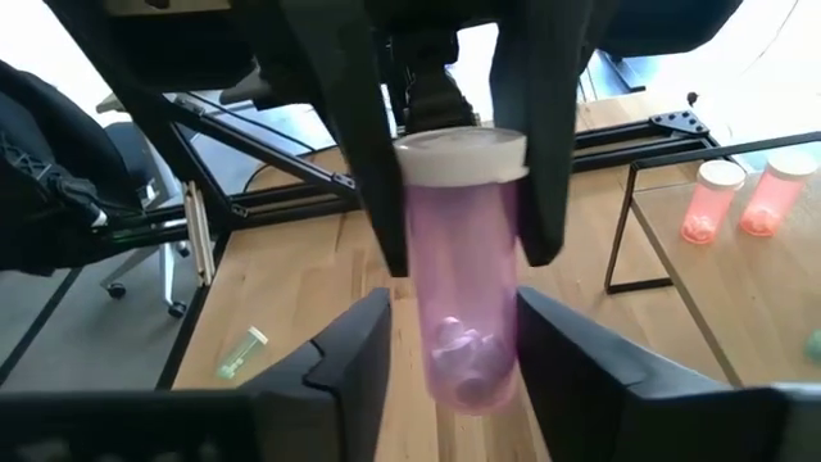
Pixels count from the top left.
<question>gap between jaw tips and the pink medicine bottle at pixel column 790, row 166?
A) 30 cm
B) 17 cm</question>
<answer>A</answer>
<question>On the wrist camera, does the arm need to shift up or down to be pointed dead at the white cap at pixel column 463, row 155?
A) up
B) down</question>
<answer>A</answer>
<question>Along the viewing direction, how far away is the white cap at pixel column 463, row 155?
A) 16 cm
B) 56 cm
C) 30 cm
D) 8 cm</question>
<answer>D</answer>
